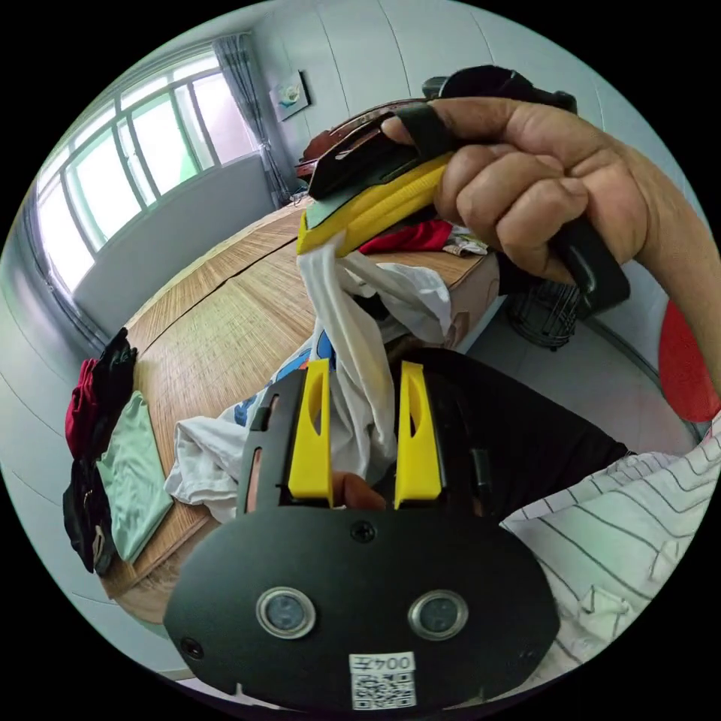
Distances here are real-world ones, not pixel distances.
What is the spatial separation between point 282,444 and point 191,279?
5.372 feet

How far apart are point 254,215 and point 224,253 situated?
1453mm

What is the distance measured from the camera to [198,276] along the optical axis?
1.038 meters

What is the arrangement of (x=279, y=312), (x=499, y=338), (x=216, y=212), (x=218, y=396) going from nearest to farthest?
(x=218, y=396)
(x=279, y=312)
(x=499, y=338)
(x=216, y=212)

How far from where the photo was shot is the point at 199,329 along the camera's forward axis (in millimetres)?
631

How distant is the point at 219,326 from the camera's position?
60.7 centimetres

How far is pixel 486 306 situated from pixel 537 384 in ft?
2.315

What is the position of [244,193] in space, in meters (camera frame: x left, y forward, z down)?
(1.458, 1.797, -2.101)

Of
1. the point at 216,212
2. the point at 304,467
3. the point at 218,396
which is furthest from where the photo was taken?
the point at 216,212

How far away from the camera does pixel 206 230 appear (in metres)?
1.730

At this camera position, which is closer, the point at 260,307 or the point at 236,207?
the point at 260,307

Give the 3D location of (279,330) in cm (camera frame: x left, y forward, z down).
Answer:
(22.0, 51.8, -9.5)

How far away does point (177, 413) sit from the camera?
0.420 metres

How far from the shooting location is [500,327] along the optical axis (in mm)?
1193

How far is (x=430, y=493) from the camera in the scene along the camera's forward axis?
0.199ft

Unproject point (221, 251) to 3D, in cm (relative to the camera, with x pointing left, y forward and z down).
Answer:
(107.4, 124.1, -86.2)

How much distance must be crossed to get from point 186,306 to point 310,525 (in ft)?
3.914

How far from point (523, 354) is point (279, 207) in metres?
3.025

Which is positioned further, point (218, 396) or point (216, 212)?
point (216, 212)

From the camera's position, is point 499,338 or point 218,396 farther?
point 499,338

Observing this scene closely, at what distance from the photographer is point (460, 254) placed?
0.574m

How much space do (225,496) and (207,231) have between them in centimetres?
282.0

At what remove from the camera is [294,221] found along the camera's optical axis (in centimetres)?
121.0
